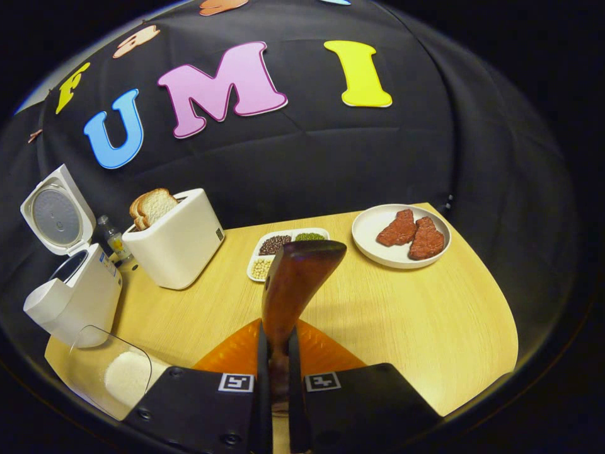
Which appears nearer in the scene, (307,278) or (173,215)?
(307,278)

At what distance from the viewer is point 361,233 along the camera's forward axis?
0.41m

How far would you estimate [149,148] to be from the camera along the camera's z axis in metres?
0.48

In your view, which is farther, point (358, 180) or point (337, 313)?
point (358, 180)

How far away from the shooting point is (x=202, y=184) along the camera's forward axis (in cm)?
57.1

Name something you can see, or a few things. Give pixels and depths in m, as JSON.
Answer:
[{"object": "wooden spoon", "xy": [291, 284], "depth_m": 0.086}]

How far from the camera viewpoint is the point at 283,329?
9.9 centimetres

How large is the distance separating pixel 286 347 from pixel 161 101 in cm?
73.9

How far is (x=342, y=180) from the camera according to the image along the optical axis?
0.58 meters

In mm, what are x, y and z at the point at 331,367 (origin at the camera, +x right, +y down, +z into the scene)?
(17, 77, 75)

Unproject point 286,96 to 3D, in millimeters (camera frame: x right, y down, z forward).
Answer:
(-29, -403, 439)

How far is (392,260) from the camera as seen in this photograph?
0.30 meters

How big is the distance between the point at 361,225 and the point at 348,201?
207 millimetres

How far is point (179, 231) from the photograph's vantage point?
0.33 meters

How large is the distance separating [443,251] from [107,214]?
109.0 centimetres

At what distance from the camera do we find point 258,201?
2.002 ft

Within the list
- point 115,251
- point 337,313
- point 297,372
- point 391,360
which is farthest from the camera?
point 115,251

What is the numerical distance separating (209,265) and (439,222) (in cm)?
51.5
